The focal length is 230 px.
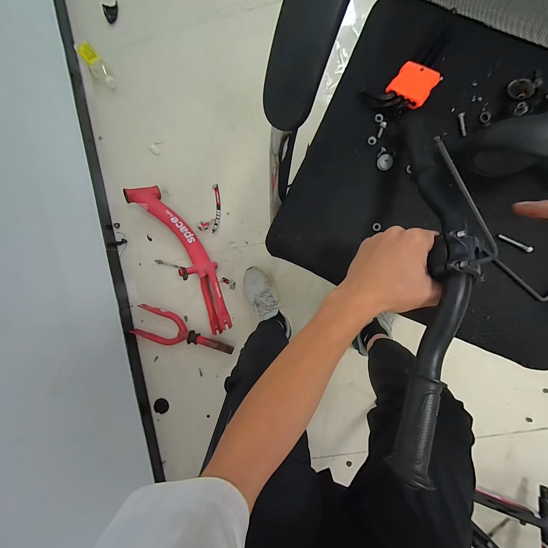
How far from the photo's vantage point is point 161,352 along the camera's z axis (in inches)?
34.00

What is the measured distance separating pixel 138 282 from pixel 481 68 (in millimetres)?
1016

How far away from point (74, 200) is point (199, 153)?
16.15 inches

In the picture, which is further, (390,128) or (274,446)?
(390,128)

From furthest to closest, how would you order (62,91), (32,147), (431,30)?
(62,91), (32,147), (431,30)

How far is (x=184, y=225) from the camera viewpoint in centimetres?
80.9

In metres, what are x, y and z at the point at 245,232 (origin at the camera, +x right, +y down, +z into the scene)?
(-0.102, -0.145, 0.812)

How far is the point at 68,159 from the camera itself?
27.07 inches

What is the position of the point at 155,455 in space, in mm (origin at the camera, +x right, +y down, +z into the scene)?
(-424, 652, 826)

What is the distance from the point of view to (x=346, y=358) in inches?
35.50

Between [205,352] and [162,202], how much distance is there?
1.914 feet

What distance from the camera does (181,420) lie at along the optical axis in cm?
86.0

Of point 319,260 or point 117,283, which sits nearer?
point 319,260

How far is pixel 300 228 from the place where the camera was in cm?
35.2

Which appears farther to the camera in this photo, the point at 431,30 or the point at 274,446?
the point at 431,30

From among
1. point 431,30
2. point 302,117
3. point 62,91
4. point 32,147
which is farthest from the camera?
point 62,91

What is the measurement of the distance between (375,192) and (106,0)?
1.243m

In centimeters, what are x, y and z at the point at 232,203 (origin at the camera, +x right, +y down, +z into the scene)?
(-14.8, -25.2, 82.0)

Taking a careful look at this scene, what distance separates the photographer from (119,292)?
81.7 centimetres

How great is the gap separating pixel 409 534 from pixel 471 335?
0.271 meters

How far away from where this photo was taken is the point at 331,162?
34.8 centimetres

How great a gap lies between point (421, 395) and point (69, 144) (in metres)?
1.037

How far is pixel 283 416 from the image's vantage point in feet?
0.767
